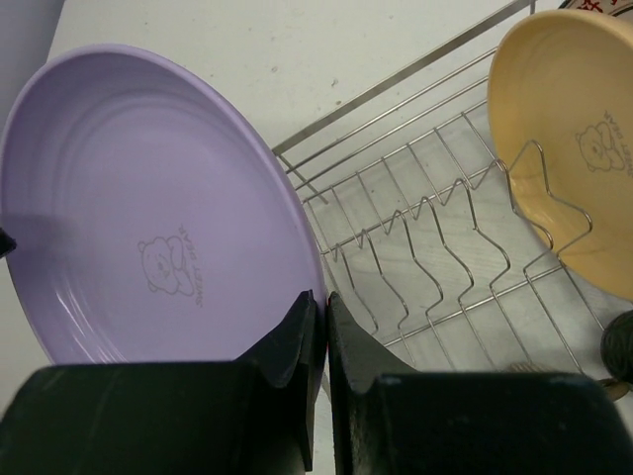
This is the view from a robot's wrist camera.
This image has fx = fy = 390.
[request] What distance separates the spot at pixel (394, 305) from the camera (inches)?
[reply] 15.3
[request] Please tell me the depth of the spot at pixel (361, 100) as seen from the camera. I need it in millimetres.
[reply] 326
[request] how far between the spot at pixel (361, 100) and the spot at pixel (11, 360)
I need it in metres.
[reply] 0.622
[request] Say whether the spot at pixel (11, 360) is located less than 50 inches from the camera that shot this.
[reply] yes
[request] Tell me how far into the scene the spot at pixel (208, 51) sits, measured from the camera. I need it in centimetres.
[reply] 54.4
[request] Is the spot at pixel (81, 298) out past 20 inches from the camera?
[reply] no
